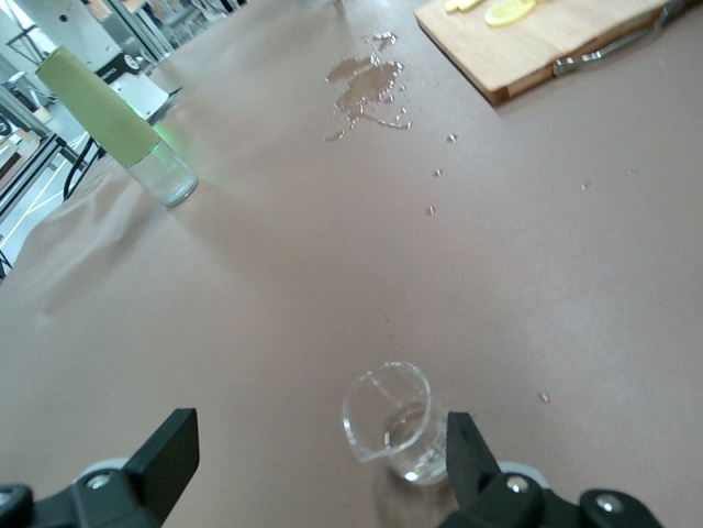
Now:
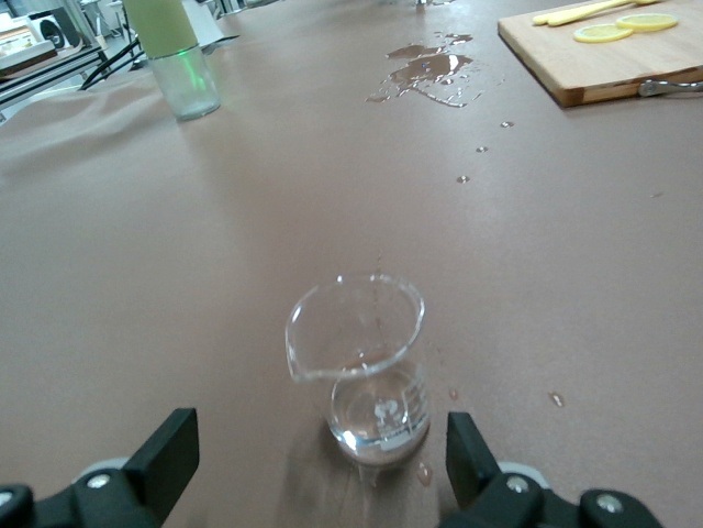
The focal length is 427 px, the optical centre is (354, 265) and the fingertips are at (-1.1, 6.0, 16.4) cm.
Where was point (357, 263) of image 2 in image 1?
[369, 317]
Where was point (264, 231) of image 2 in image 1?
[286, 307]
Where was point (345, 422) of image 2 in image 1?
[404, 467]
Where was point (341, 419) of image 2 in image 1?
[401, 466]
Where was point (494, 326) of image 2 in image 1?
[487, 348]
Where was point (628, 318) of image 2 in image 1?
[585, 314]
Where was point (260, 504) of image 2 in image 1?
out of view
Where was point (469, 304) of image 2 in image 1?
[463, 332]
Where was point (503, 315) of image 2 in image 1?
[491, 336]
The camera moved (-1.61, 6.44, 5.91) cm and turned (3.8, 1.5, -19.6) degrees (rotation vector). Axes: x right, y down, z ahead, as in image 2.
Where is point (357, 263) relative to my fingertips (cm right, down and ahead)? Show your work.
Match in image 1: (369, 317)
Lens distortion: small
Without the rotation = (369, 317) rotated by (-3.8, -1.5, 19.6) degrees = (335, 346)
Parallax in y = 346 − 263 = 83 px
Pixels from centre = 346 − 265 = 81 px
Depth = (focal length × move down − pixels from centre × move ahead) ÷ parallax = (427 × 6.44 − 81 × 5.91) ÷ 83 = (2749.88 − 478.71) ÷ 83 = 2271.17 ÷ 83 = 27.4 cm
Right of the camera = (x − centre x) × depth ÷ focal length = (357 − 354) × 27.4 ÷ 427 = 0.2 cm
Down from the camera = (y − centre y) × depth ÷ focal length = (263 − 265) × 27.4 ÷ 427 = -0.1 cm
From the fingertips = (right, down, depth) − fingertips = (0.2, -0.1, 27.4) − (-1.1, 6.0, 16.4) = (1.3, -6.1, 11.0) cm
Between the fingers? no
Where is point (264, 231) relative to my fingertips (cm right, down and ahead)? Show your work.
Match in image 1: (286, 307)
Lens distortion: small
Without the rotation = (286, 307) rotated by (-3.8, -1.5, 19.6) degrees = (259, 308)
Parallax in y = 308 − 231 = 77 px
Pixels from centre = 308 − 265 = 43 px
Depth = (focal length × move down − pixels from centre × move ahead) ÷ parallax = (427 × 6.44 − 43 × 5.91) ÷ 77 = (2749.88 − 254.13) ÷ 77 = 2495.75 ÷ 77 = 32.4 cm
Right of the camera = (x − centre x) × depth ÷ focal length = (264 − 354) × 32.4 ÷ 427 = -6.8 cm
Down from the camera = (y − centre y) × depth ÷ focal length = (231 − 265) × 32.4 ÷ 427 = -2.6 cm
From the fingertips = (right, down, depth) − fingertips = (-6.8, -2.6, 32.4) − (-1.1, 6.0, 16.4) = (-5.7, -8.6, 16.0) cm
Between the fingers? no
